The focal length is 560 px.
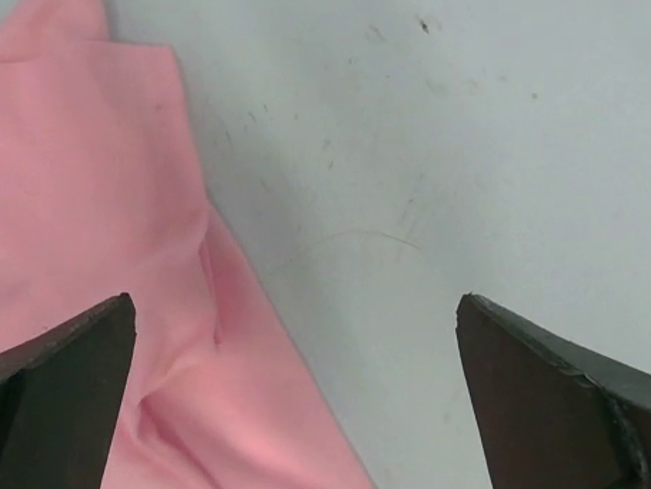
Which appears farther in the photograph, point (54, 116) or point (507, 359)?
point (54, 116)

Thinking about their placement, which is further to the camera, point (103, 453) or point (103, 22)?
point (103, 22)

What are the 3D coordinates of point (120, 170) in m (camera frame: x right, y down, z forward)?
(-0.098, -0.035, 0.261)

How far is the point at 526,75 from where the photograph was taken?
0.264m

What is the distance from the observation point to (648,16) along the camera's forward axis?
26.5 centimetres

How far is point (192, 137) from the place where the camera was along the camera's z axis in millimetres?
263

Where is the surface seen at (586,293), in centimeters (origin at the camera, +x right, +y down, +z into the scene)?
(12.0, 2.3, 26.2)

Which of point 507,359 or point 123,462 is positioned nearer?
point 507,359

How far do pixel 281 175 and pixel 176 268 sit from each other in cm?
6.6

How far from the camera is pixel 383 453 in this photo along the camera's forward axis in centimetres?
26.0

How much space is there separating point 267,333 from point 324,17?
151mm

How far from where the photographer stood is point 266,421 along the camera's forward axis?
25.8 cm

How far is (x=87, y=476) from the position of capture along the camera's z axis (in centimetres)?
11.4

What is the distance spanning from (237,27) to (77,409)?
0.680 feet

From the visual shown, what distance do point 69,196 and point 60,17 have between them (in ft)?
0.279

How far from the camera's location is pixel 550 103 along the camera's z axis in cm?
26.4

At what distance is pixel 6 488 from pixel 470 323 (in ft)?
0.342

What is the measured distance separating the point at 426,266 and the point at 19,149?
0.664 ft

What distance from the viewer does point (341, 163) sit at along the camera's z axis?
0.864 ft

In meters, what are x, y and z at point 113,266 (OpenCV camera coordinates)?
(-0.101, 0.010, 0.260)

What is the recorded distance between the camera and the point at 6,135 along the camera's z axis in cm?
26.1
